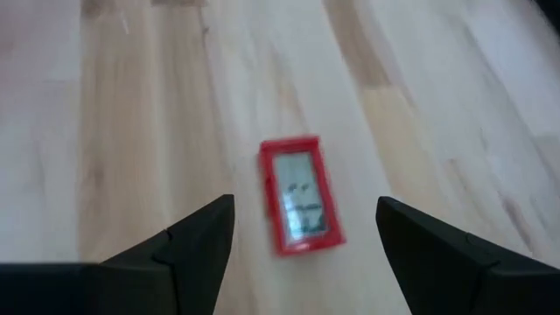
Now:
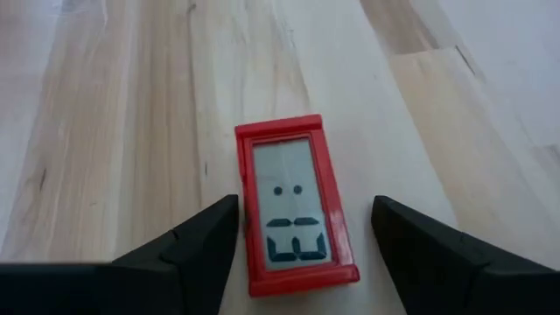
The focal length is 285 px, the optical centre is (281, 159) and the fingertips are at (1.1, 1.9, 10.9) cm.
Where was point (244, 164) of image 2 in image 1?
[269, 169]
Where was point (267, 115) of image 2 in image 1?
[275, 129]
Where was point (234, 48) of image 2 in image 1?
[244, 71]
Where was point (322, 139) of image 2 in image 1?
[318, 152]
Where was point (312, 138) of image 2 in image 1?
[312, 152]
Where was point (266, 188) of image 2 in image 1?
[285, 185]
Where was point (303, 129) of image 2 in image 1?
[306, 145]
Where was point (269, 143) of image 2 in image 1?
[283, 154]
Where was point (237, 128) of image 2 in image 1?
[263, 143]
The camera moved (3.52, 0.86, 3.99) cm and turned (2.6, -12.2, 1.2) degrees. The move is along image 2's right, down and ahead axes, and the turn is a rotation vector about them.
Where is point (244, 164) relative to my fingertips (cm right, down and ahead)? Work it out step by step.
Same point in image 1: (269, 169)
Lens distortion: small
Corrected for the turn = (269, 169) rotated by (-2.6, 12.2, -1.2) degrees = (331, 182)
Disparity in x = 331 - 244 = 87 px
Pixels from centre = 331 - 281 = 50 px
Depth = (focal length * move right - pixels from centre * move ahead) / disparity = (285 * 3.52 - 50 * 3.99) / 87 = (1003.2 - 199.5) / 87 = 803.7 / 87 = 9.2 cm
Right of the camera = (x - centre x) * depth / focal length = (244 - 281) * 9.2 / 285 = -1.2 cm
Down from the camera = (y - centre y) * depth / focal length = (164 - 159) * 9.2 / 285 = 0.2 cm
Offset = (right, down, depth) - fingertips = (-1.2, 0.2, 9.2) - (1.1, 1.9, 10.9) = (-2.3, -1.7, -1.7) cm
Is that point where the fingertips would close? no
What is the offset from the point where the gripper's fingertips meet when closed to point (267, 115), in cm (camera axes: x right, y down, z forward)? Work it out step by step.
Same point in image 1: (275, 129)
Lens distortion: small
Corrected for the turn = (275, 129) rotated by (-2.6, 12.2, -1.2) degrees = (336, 141)
Disparity in x = 336 - 267 = 69 px
Pixels from centre = 336 - 281 = 55 px
Depth = (focal length * move right - pixels from centre * move ahead) / disparity = (285 * 3.52 - 55 * 3.99) / 69 = (1003.2 - 219.45) / 69 = 783.75 / 69 = 11.4 cm
Right of the camera = (x - centre x) * depth / focal length = (267 - 281) * 11.4 / 285 = -0.6 cm
Down from the camera = (y - centre y) * depth / focal length = (115 - 159) * 11.4 / 285 = -1.8 cm
Offset = (right, down, depth) - fingertips = (-0.6, -1.8, 11.4) - (1.1, 1.9, 10.9) = (-1.7, -3.7, 0.5) cm
Is that point where the fingertips would close? no
